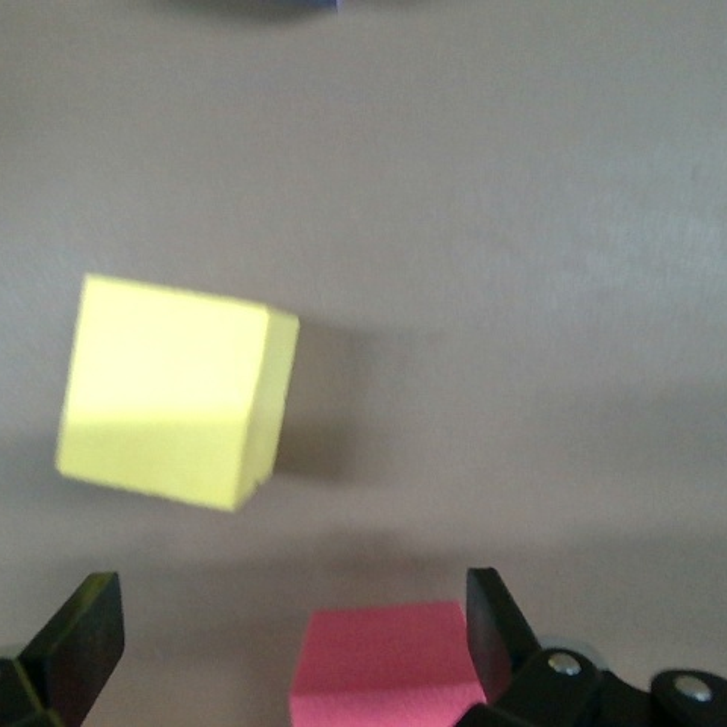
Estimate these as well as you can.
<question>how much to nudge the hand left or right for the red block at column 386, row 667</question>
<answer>It comes to 27 mm right.</answer>
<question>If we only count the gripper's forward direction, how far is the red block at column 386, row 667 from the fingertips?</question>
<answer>Something like 14 mm.</answer>
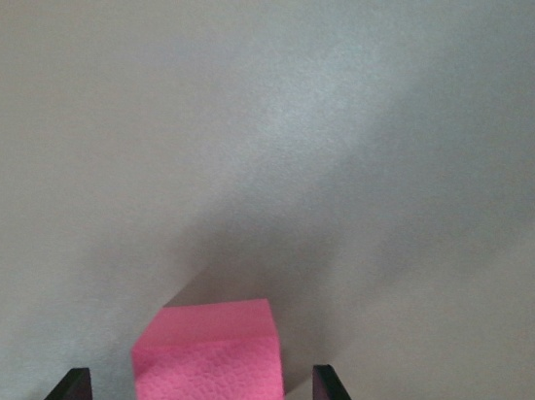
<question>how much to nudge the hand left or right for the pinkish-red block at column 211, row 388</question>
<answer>It comes to 4 mm right.</answer>
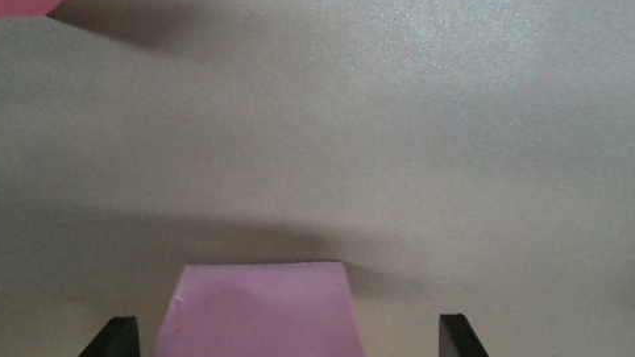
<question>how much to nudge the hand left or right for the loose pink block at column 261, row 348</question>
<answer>It comes to 7 mm left.</answer>
